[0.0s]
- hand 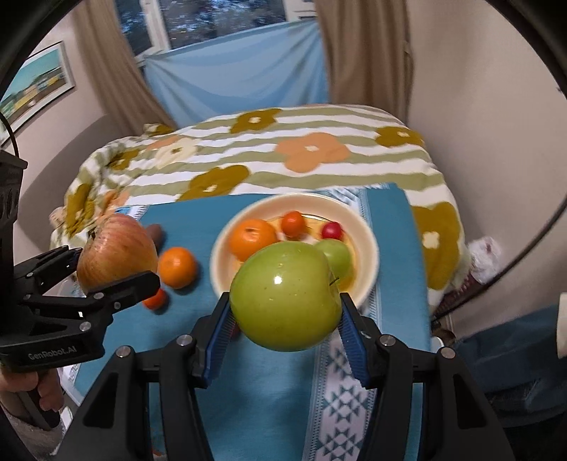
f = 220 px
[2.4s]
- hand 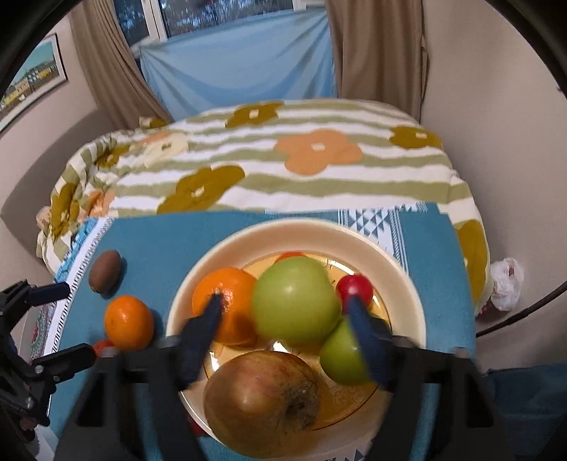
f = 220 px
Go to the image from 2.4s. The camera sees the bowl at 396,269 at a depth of sixteen centimetres.
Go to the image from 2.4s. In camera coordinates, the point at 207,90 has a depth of one hundred thirteen centimetres.
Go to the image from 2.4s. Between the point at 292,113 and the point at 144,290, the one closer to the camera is the point at 144,290.
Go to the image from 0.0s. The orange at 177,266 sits twenty-six centimetres from the camera.
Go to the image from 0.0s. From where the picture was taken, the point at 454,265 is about forty-four centimetres away.
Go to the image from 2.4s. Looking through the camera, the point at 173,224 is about twenty-seven centimetres away.
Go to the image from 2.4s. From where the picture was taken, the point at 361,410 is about twelve centimetres away.
